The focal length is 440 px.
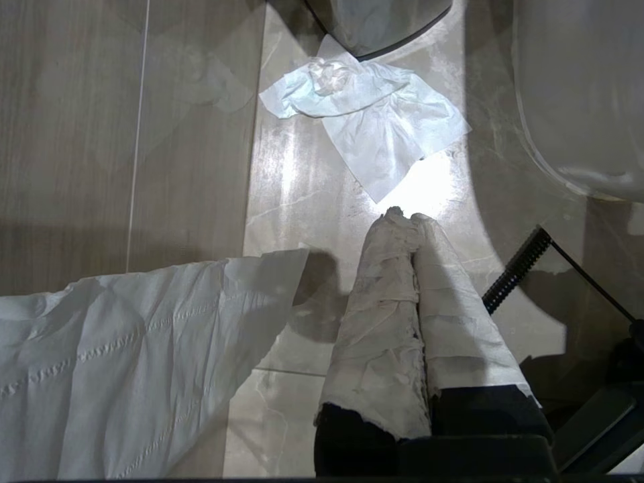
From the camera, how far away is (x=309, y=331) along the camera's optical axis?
23.92 inches

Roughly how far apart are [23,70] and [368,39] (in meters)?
0.40

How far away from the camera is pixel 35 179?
0.26 m

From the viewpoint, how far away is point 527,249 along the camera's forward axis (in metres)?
0.59

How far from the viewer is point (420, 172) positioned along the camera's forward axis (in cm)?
59.5

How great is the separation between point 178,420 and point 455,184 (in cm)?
48.5

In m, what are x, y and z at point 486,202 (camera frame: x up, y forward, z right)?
(0.055, 0.590, 0.231)

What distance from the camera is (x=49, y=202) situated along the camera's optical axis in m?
0.27

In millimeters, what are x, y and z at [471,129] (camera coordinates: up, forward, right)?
(155, 587, 209)

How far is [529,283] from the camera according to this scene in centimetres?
58.9

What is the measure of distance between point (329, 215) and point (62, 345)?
493 millimetres

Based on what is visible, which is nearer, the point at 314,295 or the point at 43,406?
the point at 43,406

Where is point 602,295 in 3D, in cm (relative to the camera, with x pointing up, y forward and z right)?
(-7.7, 58.0, 40.0)

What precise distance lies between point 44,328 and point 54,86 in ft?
0.65

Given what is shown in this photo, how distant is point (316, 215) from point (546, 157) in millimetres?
325

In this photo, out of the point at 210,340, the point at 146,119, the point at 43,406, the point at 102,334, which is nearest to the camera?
the point at 43,406

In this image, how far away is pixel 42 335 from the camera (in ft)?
0.38

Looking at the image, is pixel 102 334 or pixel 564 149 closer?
pixel 102 334

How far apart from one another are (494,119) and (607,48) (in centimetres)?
21.4

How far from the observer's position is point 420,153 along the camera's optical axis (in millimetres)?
592

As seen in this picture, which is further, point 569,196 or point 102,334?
point 569,196

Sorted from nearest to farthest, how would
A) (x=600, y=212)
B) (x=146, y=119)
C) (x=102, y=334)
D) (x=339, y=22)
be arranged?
(x=102, y=334), (x=146, y=119), (x=339, y=22), (x=600, y=212)

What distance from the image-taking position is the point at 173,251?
41.9 centimetres
